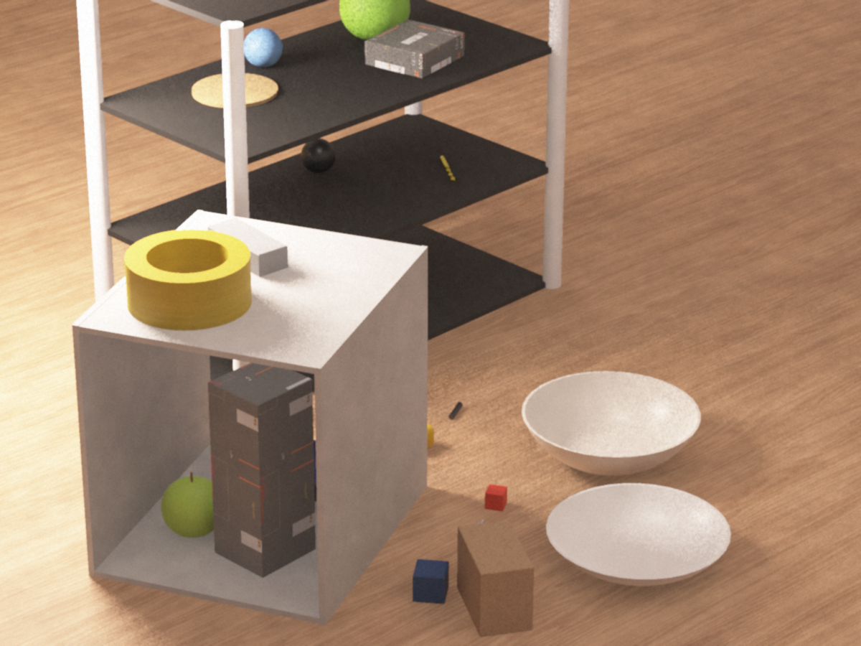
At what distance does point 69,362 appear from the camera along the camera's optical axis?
2.820 metres

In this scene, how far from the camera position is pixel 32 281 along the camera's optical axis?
300.6cm

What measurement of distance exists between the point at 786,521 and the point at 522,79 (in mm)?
1224

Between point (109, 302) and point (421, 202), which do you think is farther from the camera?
point (421, 202)

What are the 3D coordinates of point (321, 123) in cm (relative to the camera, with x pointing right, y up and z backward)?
(-11.4, 20.9, -265.7)

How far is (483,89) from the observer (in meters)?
3.562

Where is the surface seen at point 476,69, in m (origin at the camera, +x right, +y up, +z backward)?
(0.050, 0.278, -2.796)

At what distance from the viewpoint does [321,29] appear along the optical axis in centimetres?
290.9

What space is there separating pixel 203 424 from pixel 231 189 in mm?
247

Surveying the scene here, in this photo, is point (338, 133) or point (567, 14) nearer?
point (567, 14)

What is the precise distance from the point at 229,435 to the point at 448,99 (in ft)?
4.081

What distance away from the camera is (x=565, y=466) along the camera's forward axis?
8.587ft

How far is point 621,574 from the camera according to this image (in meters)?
2.426

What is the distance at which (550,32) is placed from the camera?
285.3 centimetres

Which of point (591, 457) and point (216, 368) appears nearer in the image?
point (591, 457)

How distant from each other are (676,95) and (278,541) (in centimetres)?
134.0

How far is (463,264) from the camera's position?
3034 mm
